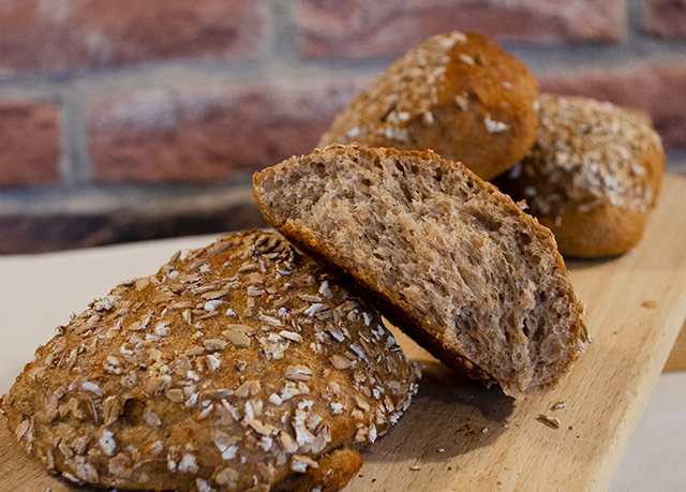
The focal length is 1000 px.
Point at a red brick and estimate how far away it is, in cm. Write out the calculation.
Position in the image: (210, 130)
Opposite edges: (90, 147), (358, 89)
Apparent span = sqrt((358 - 90)**2 + (147 - 89)**2) = 274 px
Physical span ~ 20.0 cm
Depth = focal length * physical span / apparent span = 1000 * 20.0 / 274 = 73.0 cm
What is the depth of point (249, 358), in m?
0.374
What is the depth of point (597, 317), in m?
0.471
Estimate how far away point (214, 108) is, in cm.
72.6
